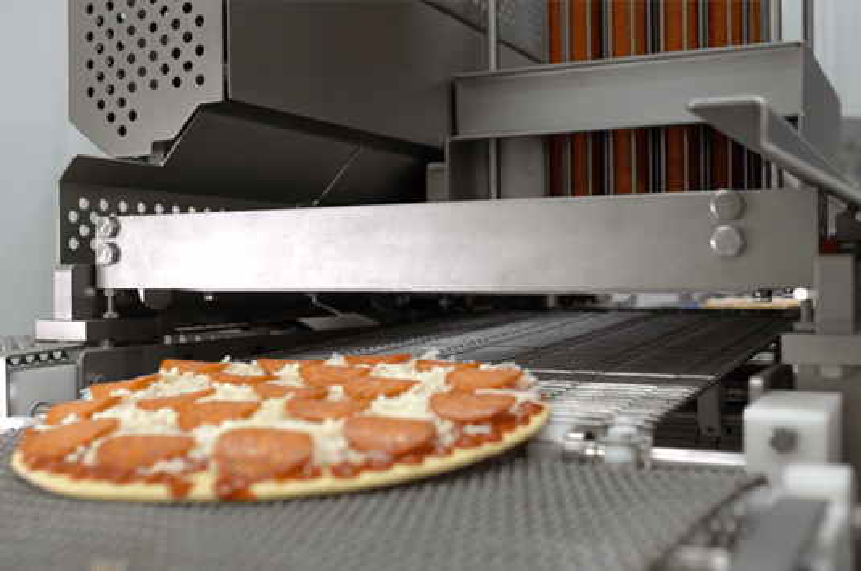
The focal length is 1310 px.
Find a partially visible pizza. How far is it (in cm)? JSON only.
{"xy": [277, 427], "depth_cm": 71.5}
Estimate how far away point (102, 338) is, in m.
1.021
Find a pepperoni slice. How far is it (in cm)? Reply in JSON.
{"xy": [263, 452], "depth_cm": 66.4}
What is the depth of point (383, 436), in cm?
68.3
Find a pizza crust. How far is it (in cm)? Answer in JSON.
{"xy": [272, 486], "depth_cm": 64.5}
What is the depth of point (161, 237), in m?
1.008
